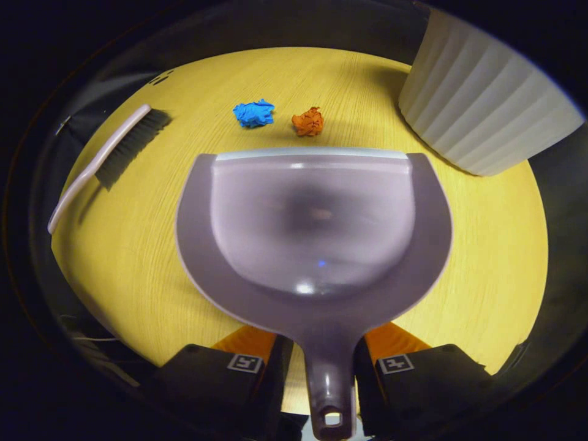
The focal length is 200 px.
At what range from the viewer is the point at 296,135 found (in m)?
0.187

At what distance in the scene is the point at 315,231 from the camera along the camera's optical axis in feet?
0.499

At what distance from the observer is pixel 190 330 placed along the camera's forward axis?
0.440ft

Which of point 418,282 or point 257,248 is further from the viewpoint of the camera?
point 257,248

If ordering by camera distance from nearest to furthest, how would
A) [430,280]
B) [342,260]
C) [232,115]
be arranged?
[430,280], [342,260], [232,115]

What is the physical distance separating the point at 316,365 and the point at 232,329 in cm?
8.9

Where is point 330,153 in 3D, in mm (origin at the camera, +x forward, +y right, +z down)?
(154, 29, -64)

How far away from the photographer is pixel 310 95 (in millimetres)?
209

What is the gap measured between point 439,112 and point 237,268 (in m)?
0.251

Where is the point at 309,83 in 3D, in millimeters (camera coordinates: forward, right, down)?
(221, 12, -228)

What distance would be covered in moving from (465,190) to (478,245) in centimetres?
7.6

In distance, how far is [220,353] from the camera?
69 millimetres

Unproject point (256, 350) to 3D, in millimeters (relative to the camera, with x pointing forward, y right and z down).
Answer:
(83, -24, 78)

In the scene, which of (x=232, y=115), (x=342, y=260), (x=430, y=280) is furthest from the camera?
(x=232, y=115)

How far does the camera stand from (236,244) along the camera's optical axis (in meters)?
0.154

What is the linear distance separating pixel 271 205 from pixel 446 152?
19.5cm

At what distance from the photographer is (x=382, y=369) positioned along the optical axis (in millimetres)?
52

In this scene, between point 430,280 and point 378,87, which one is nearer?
point 430,280

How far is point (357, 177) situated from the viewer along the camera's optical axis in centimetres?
15.7

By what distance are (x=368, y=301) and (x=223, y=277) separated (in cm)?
10.6

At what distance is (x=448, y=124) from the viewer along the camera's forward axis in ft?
0.415

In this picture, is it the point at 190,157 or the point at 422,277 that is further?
the point at 190,157

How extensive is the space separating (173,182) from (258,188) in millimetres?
103
